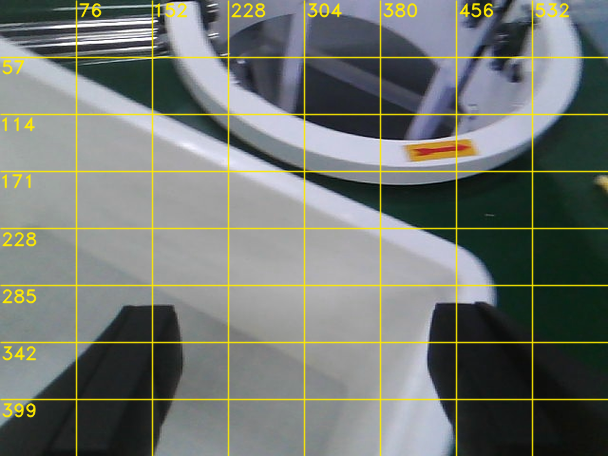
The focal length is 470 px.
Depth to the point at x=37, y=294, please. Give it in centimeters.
42.4 centimeters
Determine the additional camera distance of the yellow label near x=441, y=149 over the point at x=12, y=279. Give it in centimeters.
8.2 centimeters
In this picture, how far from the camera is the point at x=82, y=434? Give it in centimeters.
6.7 centimeters
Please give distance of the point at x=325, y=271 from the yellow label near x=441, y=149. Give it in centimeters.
30.3 centimeters
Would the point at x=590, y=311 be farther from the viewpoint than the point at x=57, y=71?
Yep
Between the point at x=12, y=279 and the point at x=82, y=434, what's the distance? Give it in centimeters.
42.9 centimeters
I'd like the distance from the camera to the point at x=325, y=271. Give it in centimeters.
25.9 centimeters
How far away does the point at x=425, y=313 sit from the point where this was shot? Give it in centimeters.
23.9 centimeters
